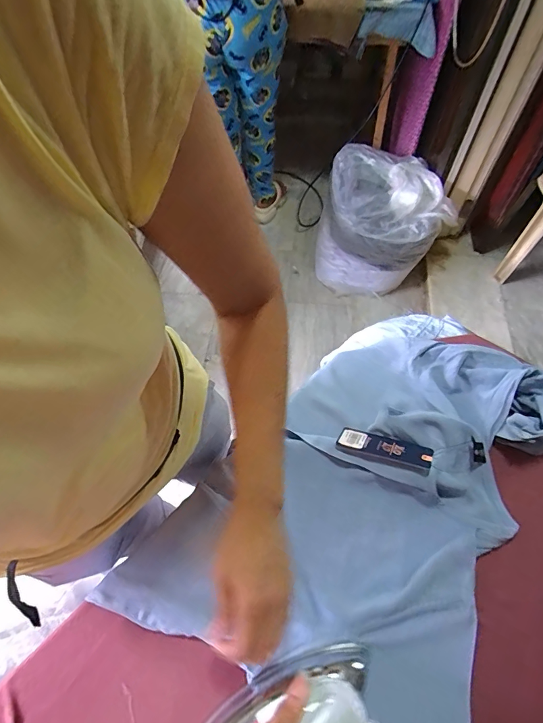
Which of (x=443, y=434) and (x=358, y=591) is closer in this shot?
(x=358, y=591)

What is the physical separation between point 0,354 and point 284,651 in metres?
0.42

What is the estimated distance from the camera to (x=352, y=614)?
0.44 metres

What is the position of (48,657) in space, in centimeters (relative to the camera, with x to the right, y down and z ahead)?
(-25.0, 33.2, 44.4)

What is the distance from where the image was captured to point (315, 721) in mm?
314

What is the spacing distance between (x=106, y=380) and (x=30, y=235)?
10.0cm

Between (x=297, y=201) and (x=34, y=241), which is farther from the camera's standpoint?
(x=297, y=201)

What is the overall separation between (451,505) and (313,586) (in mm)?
198

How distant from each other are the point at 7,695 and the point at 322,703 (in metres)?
0.35

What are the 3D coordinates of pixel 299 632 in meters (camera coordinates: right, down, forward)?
(0.031, 0.300, 0.438)

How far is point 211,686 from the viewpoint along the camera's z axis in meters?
0.42

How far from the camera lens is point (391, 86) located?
167.3 centimetres

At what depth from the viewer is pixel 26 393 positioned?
0.726 ft

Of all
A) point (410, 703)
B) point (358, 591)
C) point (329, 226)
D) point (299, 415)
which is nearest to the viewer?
point (410, 703)

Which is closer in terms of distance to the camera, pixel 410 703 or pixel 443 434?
pixel 410 703

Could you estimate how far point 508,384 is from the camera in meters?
0.54

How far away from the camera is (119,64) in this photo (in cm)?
18.6

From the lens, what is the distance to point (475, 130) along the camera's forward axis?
169.4 cm

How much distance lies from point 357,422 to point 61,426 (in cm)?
40.9

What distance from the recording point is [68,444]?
0.905ft

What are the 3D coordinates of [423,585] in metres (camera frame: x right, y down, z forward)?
(0.171, 0.253, 0.447)

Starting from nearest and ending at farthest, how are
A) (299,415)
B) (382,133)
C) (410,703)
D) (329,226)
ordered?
(410,703)
(299,415)
(329,226)
(382,133)

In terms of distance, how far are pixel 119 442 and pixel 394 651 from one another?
35.8cm
